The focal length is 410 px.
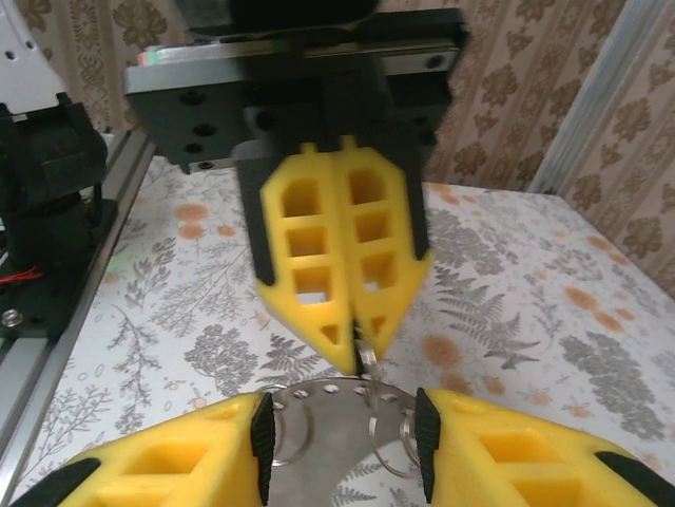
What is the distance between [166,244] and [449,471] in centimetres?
43.2

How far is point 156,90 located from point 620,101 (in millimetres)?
822

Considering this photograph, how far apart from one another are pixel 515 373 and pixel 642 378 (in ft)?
0.487

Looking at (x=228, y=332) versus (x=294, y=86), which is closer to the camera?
(x=294, y=86)

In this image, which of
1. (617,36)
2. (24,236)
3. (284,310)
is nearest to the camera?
(284,310)

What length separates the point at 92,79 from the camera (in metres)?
0.588

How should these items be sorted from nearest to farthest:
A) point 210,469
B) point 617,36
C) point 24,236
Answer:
point 210,469
point 24,236
point 617,36

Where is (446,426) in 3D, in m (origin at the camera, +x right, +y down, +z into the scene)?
(0.019, 0.031, 0.073)

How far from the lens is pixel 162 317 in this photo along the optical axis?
0.367m

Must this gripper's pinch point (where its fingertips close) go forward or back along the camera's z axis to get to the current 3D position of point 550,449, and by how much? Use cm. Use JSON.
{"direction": "back", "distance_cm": 2.7}

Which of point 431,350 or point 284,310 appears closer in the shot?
point 284,310

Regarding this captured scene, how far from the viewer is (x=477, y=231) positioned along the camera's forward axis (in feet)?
1.968

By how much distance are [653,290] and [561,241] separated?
5.26 inches

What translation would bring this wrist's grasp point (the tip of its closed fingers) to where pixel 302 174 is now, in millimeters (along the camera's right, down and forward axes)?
(-11, -56, 16)

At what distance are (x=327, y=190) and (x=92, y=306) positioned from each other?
13.29 inches

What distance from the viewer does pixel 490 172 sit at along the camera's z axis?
2.660ft

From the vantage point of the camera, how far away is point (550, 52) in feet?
2.232

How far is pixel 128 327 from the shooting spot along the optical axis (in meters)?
0.351

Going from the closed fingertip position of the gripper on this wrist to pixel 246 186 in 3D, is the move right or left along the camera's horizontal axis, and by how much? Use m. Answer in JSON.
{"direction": "left", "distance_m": 0.026}

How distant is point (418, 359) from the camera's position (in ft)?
1.265

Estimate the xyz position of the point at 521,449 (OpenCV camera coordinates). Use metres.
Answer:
(0.032, 0.035, 0.072)

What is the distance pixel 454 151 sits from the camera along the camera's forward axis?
2.518 ft

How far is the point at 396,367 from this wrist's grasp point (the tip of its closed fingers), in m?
0.292

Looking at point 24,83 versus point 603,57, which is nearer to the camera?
point 24,83

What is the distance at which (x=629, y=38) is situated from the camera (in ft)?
2.173

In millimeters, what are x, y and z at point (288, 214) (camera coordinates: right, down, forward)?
(-15, -11, 116)

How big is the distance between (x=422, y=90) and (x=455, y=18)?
0.024 metres
